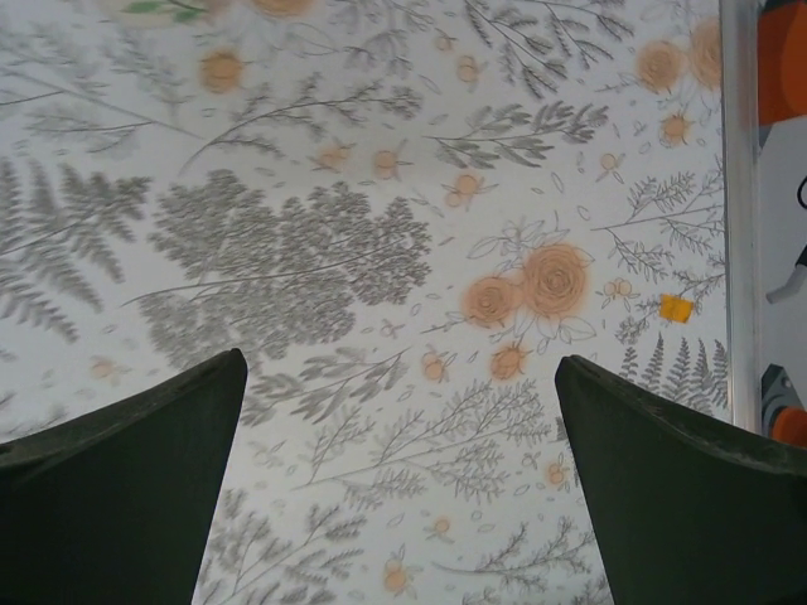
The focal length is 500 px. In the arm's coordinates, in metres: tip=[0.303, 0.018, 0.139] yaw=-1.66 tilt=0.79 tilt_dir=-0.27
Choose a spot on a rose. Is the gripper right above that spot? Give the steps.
Rose: pixel (660, 62)
Where the gripper would land: (362, 314)
Offset right in the image ~ 0.179 m
Offset up in the image ~ 0.149 m
Image right, in the arm's axes = (cos(yaw), sin(yaw)) = (cos(-1.66), sin(-1.66)) = (-0.089, -0.996)
Image up, in the arm's axes = (-sin(yaw), cos(yaw)) = (0.996, -0.089)
Move = offset right * image right + offset up * image up = 0.179 * (-0.089, -0.996) + 0.149 * (0.996, -0.089) = (0.132, -0.192) m
Goal = tip + move = (0.303, 0.018) + (0.132, -0.192) = (0.435, -0.174) m
Distance to move = sqrt(0.132**2 + (-0.192)**2) = 0.233 m
Lined up (within 0.02 m)? 0.233 >= 0.02, so no
